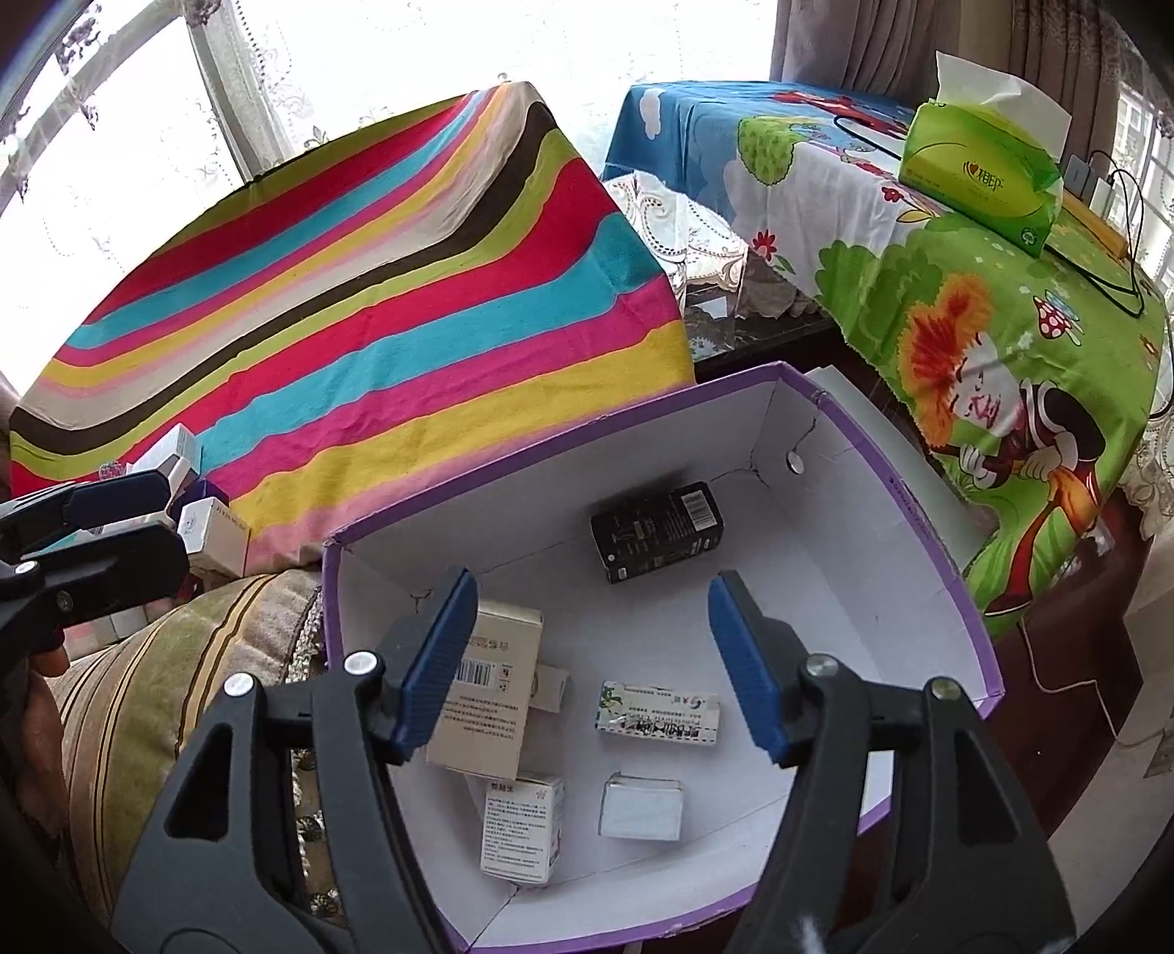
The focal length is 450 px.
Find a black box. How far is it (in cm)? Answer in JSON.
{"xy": [646, 534], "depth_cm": 28.8}
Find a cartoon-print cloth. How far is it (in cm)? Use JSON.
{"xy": [963, 336], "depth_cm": 22.1}
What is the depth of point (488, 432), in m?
0.27
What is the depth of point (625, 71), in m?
0.52
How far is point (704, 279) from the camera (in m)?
1.01
